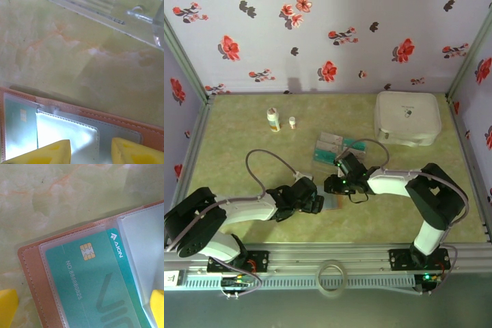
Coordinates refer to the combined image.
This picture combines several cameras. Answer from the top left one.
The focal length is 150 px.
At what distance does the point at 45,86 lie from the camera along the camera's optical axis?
0.13 m

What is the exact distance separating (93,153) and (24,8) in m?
0.13

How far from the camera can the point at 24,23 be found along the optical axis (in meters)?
0.14

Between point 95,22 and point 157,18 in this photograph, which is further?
point 95,22

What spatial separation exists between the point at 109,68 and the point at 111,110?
2.7 centimetres

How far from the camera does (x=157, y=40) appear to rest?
78 millimetres

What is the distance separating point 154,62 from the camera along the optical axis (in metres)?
0.08

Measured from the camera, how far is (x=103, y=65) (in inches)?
3.82

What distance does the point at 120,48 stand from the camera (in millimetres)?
90

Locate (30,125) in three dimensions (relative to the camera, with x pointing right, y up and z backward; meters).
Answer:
(-0.046, -0.040, -0.137)

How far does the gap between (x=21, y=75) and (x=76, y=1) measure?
85 millimetres

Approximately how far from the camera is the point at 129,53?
0.09m

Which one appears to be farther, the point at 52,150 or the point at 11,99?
the point at 11,99

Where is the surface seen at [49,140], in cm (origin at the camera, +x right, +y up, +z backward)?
(-2.7, -4.9, -12.5)

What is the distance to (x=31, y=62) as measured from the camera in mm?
137

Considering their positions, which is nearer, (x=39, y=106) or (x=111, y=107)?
(x=111, y=107)
